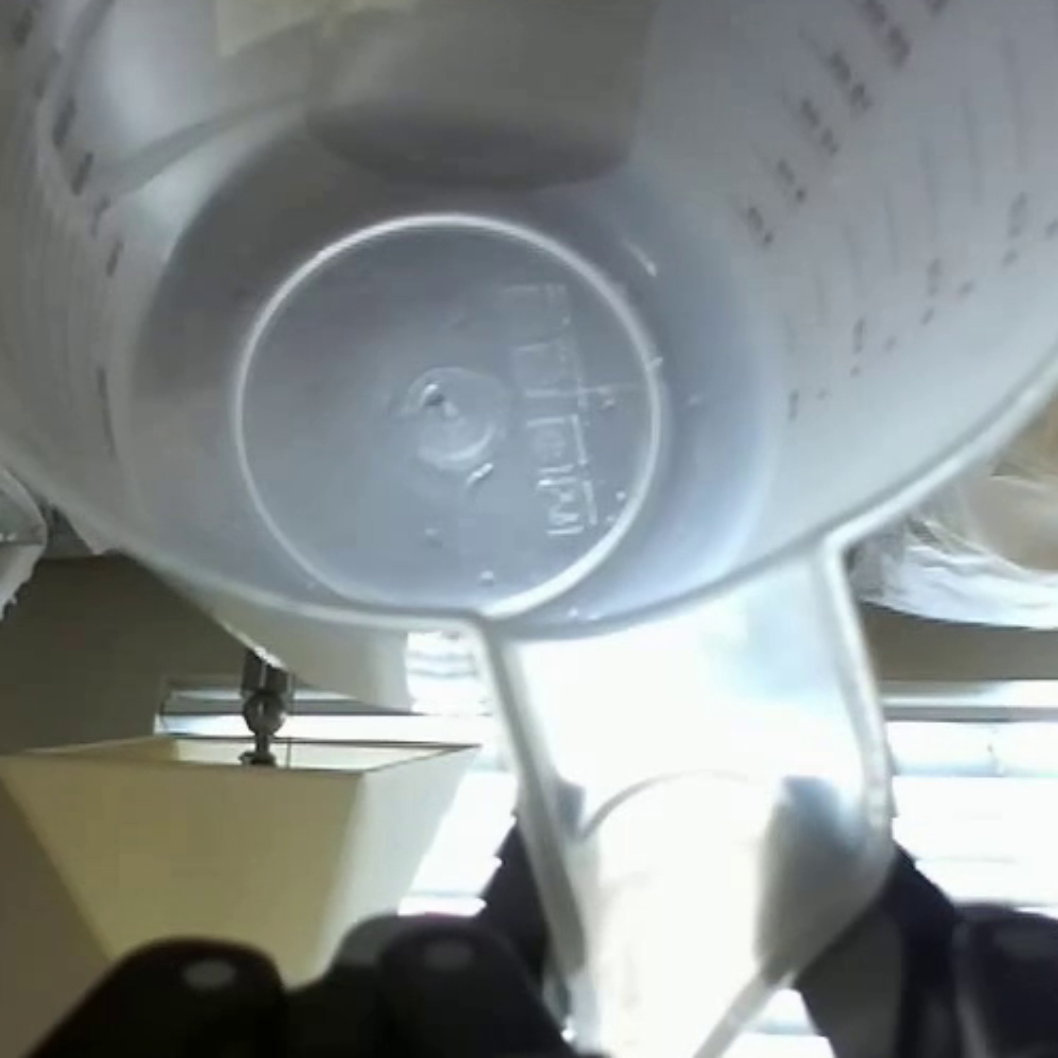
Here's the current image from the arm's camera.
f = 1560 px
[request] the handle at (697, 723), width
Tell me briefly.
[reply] It measures about 3.4cm.
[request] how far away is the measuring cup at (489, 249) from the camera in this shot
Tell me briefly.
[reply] About 22.5cm.
